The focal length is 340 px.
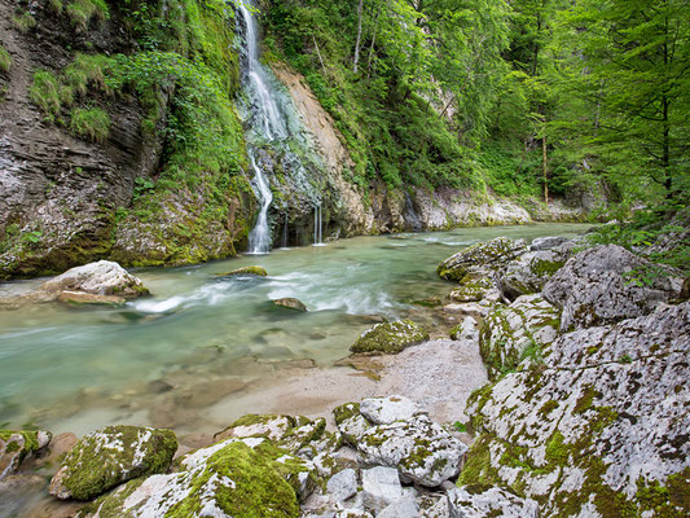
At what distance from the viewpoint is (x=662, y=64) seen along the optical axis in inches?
173

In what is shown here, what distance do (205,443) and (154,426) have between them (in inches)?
23.2

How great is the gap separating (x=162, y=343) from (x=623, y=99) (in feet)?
23.1

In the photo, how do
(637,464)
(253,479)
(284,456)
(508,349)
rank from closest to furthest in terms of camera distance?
1. (637,464)
2. (253,479)
3. (284,456)
4. (508,349)

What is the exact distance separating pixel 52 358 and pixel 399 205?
53.4 ft

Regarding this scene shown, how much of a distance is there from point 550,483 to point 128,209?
29.9 ft

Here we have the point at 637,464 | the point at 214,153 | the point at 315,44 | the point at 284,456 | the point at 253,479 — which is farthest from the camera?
the point at 315,44

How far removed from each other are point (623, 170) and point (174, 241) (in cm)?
944

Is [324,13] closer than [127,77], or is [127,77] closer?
[127,77]

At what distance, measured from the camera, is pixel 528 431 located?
1.89m

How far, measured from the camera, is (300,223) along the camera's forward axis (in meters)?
12.7

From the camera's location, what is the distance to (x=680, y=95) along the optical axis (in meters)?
4.45

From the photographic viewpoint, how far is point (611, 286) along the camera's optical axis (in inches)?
103

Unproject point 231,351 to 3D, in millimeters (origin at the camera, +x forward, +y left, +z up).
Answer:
(4556, 1509, -1226)

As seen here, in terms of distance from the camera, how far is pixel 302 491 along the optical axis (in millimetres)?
1935

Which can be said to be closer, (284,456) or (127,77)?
(284,456)

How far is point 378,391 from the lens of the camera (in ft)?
11.4

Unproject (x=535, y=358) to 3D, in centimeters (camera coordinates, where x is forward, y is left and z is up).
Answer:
(262, -146, -76)

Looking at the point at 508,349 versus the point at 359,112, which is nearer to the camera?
the point at 508,349

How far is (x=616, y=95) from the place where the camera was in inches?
190

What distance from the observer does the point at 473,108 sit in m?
22.5

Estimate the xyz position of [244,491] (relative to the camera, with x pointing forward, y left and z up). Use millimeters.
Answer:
(1724, 506, -1165)

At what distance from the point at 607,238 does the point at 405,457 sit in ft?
14.2
